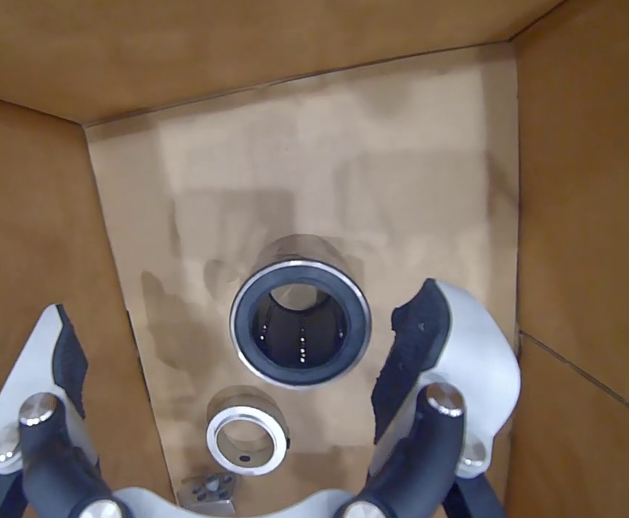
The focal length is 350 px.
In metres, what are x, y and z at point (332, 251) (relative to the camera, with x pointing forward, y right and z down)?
(0.165, 0.007, -0.003)

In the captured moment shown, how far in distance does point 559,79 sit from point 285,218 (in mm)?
125

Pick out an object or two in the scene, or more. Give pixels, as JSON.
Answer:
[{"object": "small silver metal ring", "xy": [248, 440]}, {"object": "black rubber end ring", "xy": [301, 373]}]

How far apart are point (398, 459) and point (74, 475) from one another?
6.4cm

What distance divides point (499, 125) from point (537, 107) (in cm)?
1.7

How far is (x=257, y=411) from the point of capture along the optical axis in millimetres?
195

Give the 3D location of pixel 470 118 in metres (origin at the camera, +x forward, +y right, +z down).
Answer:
(0.177, 0.071, -0.065)

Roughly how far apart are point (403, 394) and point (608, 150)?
0.367ft

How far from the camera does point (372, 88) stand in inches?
6.83

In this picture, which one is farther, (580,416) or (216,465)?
(216,465)

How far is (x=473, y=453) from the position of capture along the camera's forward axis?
0.079 metres

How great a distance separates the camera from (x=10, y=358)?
107 millimetres

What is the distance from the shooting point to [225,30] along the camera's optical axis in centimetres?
11.0

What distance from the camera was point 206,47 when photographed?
119mm

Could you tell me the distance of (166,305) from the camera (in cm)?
19.3

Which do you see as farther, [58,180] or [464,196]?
[464,196]

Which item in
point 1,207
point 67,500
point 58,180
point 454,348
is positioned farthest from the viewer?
point 58,180

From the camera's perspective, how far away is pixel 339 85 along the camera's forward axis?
0.567 feet
